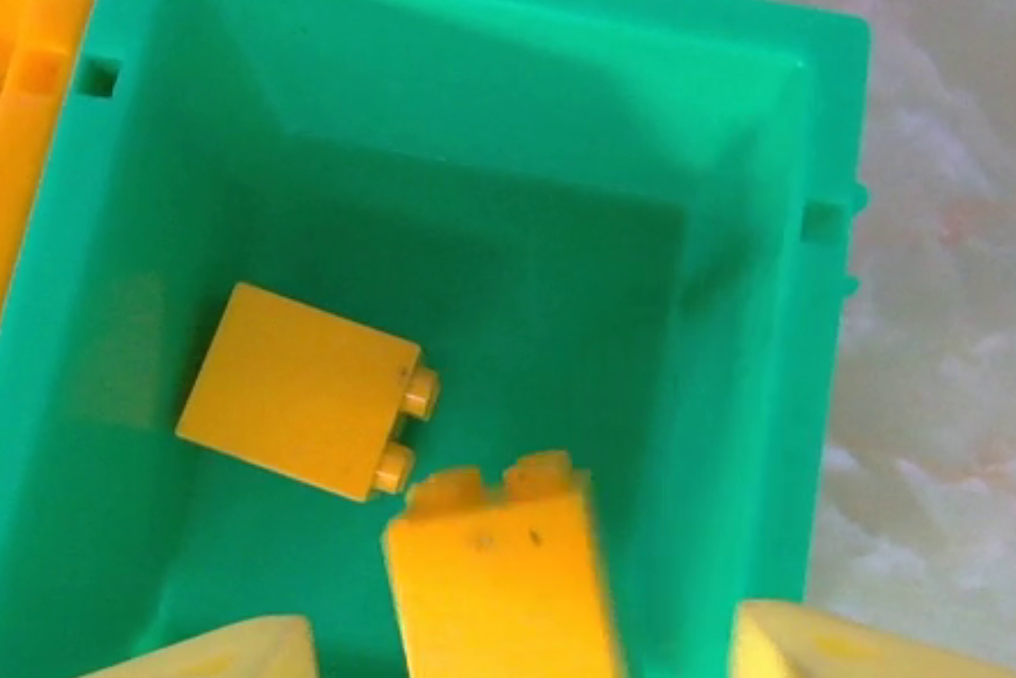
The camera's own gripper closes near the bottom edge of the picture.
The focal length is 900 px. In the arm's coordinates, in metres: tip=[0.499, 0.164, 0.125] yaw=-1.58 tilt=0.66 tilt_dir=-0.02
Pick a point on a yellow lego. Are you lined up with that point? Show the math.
Yellow lego: pixel (511, 633)
Where the gripper would land if lowered vertically: (519, 598)
Error right in the image ≈ -0.002 m
Error up in the image ≈ -0.005 m
Image right, in the arm's axes = (cos(yaw), sin(yaw)) = (cos(-1.58), sin(-1.58)) = (-0.009, -1.000)
Image up, in the arm's axes = (-sin(yaw), cos(yaw)) = (1.000, -0.009)
Move = error right · image right + error up · image up = -0.002 · (-0.009, -1.000) + (-0.005) · (1.000, -0.009) = (-0.005, 0.002) m
New position = tip + move = (0.499, 0.164) + (-0.005, 0.002) = (0.494, 0.166) m
Length of the move = √((-0.005)² + 0.002²) = 0.005 m
Lined up (within 0.02 m)? 0.005 < 0.02, so yes
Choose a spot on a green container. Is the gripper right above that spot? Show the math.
Green container: pixel (787, 322)
Where the gripper would land if lowered vertically: (519, 598)
Error right in the image ≈ 0.040 m
Error up in the image ≈ 0.040 m
Image right, in the arm's axes = (cos(yaw), sin(yaw)) = (cos(-1.58), sin(-1.58)) = (-0.009, -1.000)
Image up, in the arm's axes = (-sin(yaw), cos(yaw)) = (1.000, -0.009)
Move = error right · image right + error up · image up = 0.040 · (-0.009, -1.000) + 0.040 · (1.000, -0.009) = (0.040, -0.040) m
New position = tip + move = (0.499, 0.164) + (0.040, -0.040) = (0.539, 0.124) m
Length of the move = √(0.040² + (-0.040)²) = 0.057 m
Lined up (within 0.02 m)? 0.057 ≥ 0.02, so no
